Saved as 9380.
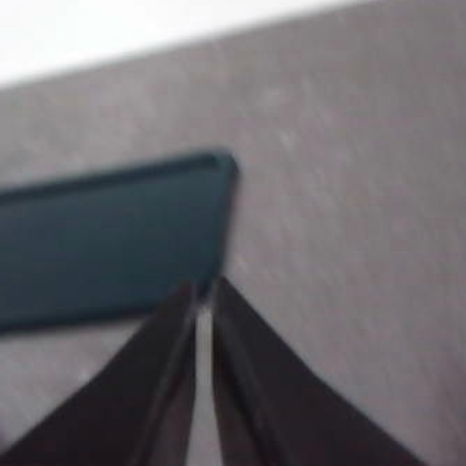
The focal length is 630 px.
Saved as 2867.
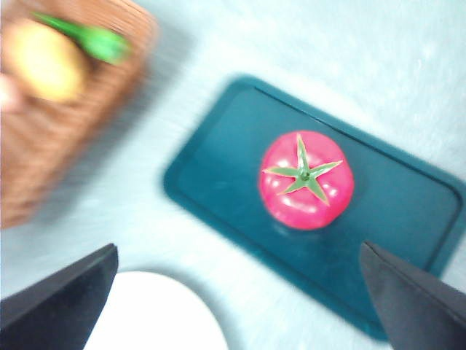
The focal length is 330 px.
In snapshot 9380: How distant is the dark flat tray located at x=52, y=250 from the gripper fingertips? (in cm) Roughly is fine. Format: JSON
{"estimate_cm": 33}
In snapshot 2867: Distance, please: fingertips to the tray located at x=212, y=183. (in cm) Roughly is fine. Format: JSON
{"estimate_cm": 21}
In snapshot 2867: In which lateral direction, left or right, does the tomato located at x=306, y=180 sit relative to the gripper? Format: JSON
{"estimate": "right"}
